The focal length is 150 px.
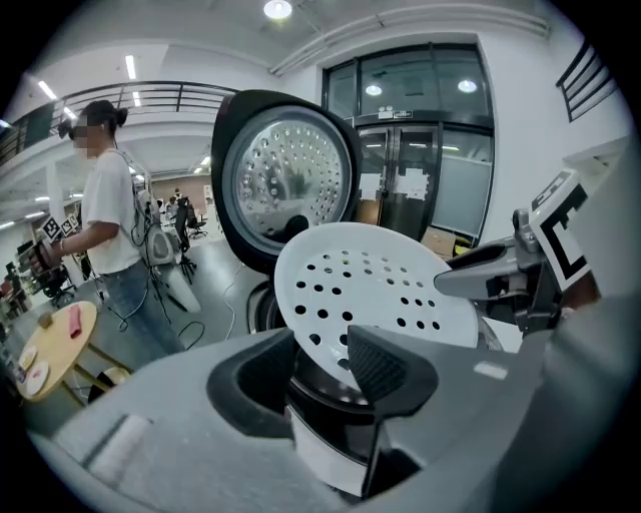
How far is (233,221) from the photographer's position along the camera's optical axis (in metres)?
0.171

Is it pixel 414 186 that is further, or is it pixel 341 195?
pixel 414 186

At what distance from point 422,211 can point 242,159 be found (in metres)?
2.947

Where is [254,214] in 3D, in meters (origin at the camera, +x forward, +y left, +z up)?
(0.195, 0.087, 0.054)

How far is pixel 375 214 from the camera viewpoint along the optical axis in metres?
2.906

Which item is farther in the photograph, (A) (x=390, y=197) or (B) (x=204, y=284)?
(A) (x=390, y=197)

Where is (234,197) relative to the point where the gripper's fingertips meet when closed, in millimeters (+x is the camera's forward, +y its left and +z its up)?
(52, 108, 121)

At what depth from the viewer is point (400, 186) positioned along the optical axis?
242.9 cm

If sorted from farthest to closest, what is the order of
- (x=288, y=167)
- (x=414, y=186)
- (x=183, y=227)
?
(x=414, y=186)
(x=183, y=227)
(x=288, y=167)

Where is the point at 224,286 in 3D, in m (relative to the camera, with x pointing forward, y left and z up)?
(1.741, 1.201, -0.413)

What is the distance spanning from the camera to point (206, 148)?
9.751 feet

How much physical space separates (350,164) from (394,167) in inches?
113.22

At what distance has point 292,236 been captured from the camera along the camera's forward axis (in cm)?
25.1

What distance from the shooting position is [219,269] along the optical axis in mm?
2115

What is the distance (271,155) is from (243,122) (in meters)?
0.055

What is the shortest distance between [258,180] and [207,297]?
1938mm

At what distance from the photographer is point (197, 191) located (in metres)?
5.470

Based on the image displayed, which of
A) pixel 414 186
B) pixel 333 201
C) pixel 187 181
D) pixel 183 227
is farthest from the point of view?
pixel 187 181

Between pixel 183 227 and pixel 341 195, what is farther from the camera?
pixel 183 227

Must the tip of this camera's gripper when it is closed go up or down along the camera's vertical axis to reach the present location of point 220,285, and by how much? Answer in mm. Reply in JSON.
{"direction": "down", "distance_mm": 352}

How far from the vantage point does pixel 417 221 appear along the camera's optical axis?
2411mm

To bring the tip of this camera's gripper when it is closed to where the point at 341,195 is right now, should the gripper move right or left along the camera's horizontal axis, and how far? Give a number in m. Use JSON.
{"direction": "right", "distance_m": 0.037}

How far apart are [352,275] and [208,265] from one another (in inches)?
110.99

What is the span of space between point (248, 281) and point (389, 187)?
112.07 inches

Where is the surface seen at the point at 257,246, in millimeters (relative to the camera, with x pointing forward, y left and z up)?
(206, 86, 10)

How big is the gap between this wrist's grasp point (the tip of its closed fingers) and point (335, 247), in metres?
0.083

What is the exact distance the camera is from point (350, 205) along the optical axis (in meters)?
0.300
